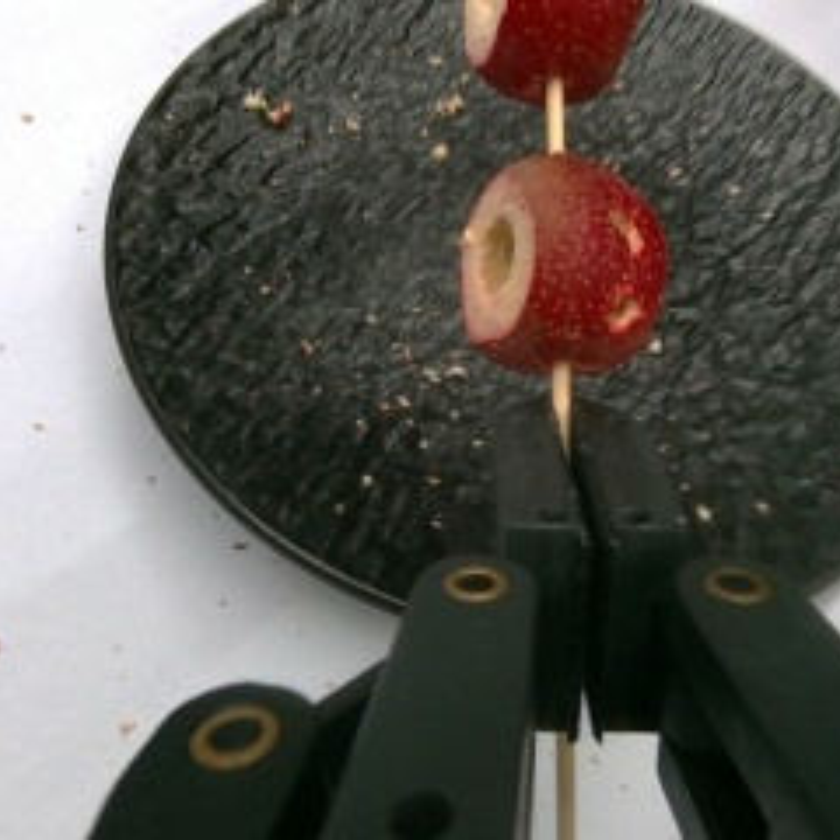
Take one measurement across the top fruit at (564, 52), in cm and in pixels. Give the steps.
Actual span ≈ 2.3 cm
Endpoints: (467, 52), (624, 52)
Span in the image = 624 − 467 = 157 px
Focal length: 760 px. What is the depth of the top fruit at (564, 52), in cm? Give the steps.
Distance = focal length × actual span ÷ span in the image = 760 × 2.3 ÷ 157 = 11.1 cm
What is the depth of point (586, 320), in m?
0.094
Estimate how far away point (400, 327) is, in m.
0.182
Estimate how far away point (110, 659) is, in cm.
14.9
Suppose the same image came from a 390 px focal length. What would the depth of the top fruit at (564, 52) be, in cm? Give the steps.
Distance = focal length × actual span ÷ span in the image = 390 × 2.3 ÷ 157 = 5.7 cm
